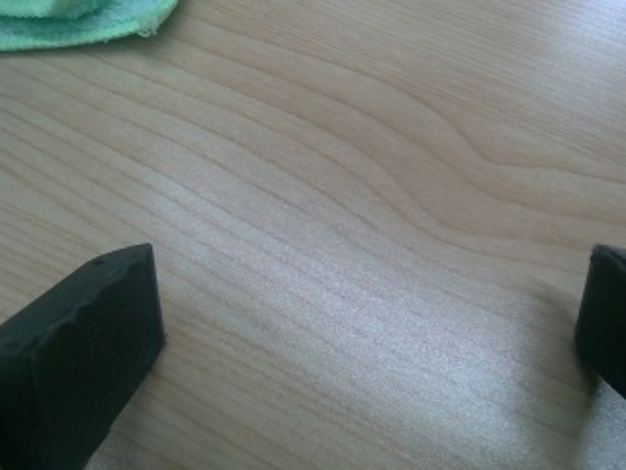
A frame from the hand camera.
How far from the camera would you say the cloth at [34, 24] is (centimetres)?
about 14.1 centimetres

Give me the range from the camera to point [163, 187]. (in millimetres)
about 116 millimetres

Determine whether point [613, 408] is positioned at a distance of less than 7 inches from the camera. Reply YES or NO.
YES

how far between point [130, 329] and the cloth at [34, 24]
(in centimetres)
about 12.3 centimetres

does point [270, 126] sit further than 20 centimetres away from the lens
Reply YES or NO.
NO

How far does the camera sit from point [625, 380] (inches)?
about 2.8 inches

